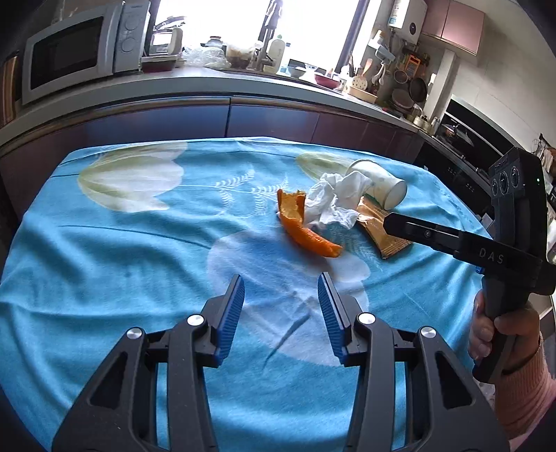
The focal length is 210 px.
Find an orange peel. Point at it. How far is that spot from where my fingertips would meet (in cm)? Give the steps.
Where the fingertips would meet: at (280, 280), depth ~ 13.1 cm
Orange peel: at (290, 203), depth ~ 20.8 cm
Ahead = object depth - fingertip depth = 20.8 - 13.1 = 7.7 cm
Right of the fingertips ~ 1.0 cm
Down from the fingertips ~ -5.6 cm
Distance = sqrt(ahead**2 + right**2 + down**2) = sqrt(7.7**2 + 1.0**2 + (-5.6)**2) = 9.6 cm
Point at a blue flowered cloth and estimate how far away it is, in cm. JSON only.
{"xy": [132, 234], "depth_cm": 15.3}
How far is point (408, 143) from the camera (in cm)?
124.8
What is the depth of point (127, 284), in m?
0.124
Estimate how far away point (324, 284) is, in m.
0.108
